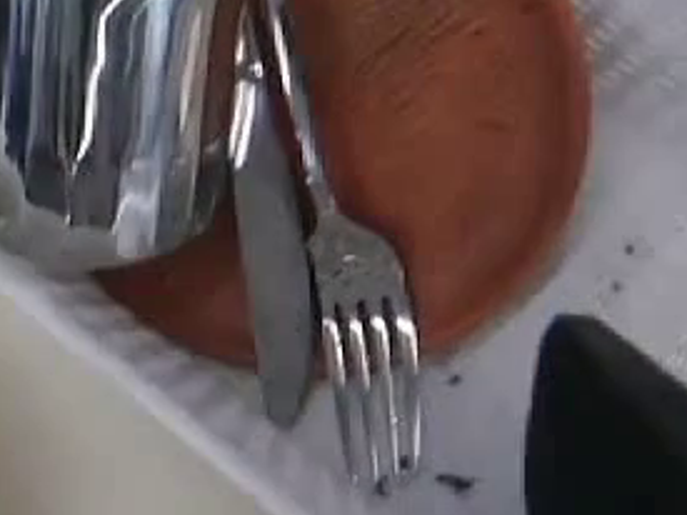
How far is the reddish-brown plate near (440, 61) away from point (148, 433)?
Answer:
Just about 5.3 inches.
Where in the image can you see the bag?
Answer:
I can't find the bag in this picture.
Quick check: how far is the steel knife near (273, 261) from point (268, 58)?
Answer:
Around 2.1 inches, point to point.
